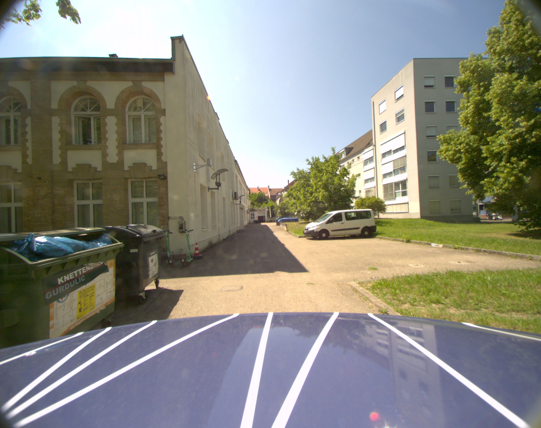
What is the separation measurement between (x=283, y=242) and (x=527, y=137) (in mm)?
12407

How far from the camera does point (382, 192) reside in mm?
29583

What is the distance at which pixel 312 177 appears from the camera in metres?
23.7

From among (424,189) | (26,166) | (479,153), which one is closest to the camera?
(26,166)

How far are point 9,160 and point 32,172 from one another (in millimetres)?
1124

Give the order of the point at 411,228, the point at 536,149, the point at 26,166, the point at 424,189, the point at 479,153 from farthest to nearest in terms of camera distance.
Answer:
the point at 424,189, the point at 411,228, the point at 479,153, the point at 536,149, the point at 26,166

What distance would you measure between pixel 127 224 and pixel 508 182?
16847mm

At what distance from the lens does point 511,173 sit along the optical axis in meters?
8.88

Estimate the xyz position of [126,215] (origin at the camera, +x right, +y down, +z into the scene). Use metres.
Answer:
(-5.82, 0.07, 7.89)

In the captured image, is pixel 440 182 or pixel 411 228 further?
pixel 440 182

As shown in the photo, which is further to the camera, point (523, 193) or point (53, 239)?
point (523, 193)

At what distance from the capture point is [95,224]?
27.1ft

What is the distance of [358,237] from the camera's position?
1455 cm

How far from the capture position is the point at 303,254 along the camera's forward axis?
8.23 metres

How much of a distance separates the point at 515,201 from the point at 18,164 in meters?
22.0

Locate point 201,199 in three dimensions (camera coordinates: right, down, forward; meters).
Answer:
(-3.67, -0.78, 10.34)

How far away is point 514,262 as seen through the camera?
5.66m

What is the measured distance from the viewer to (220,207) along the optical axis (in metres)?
13.6

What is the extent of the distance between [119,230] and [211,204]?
17.6 feet

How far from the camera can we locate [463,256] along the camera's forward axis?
6792 mm

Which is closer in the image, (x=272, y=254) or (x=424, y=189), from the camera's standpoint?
(x=272, y=254)

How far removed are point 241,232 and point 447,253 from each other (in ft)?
62.6

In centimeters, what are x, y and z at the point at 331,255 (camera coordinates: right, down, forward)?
(246, 168, 779)
